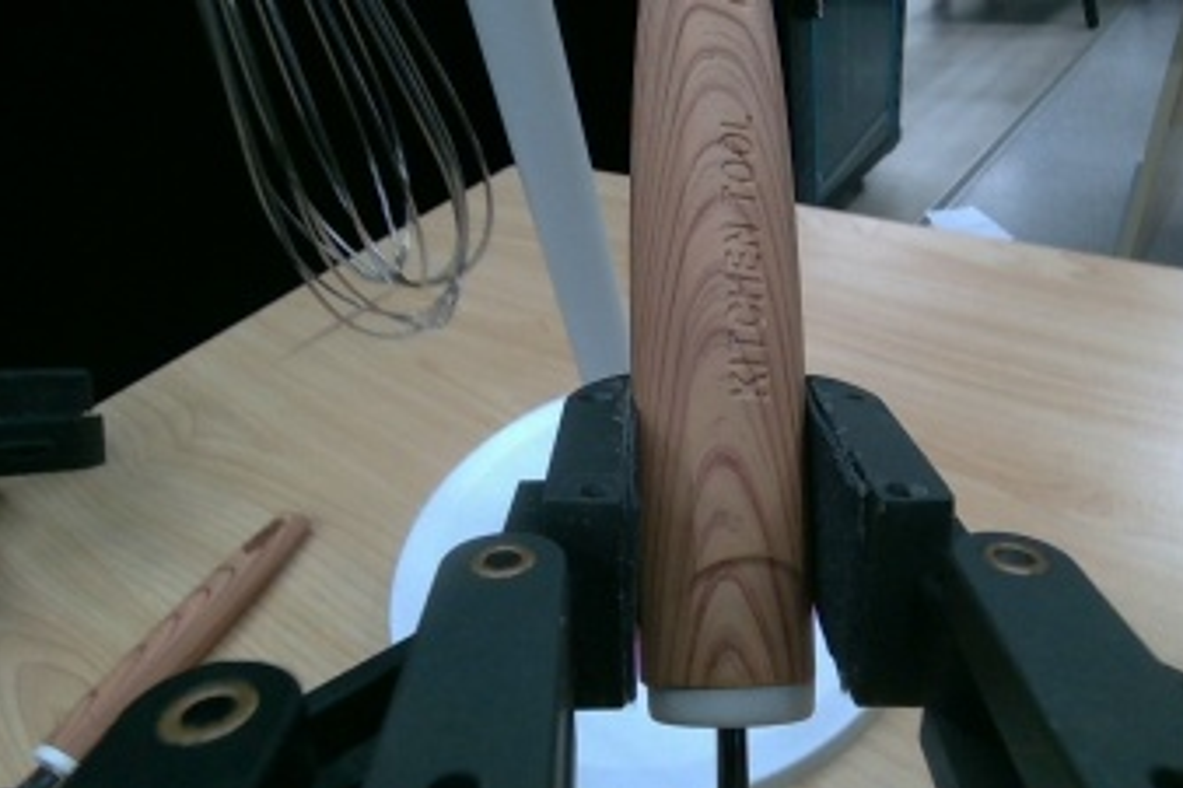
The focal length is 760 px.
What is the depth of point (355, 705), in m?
0.065
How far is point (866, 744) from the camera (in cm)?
23.6
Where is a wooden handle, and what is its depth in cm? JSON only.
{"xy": [715, 250], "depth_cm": 9.6}
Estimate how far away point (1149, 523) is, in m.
0.282
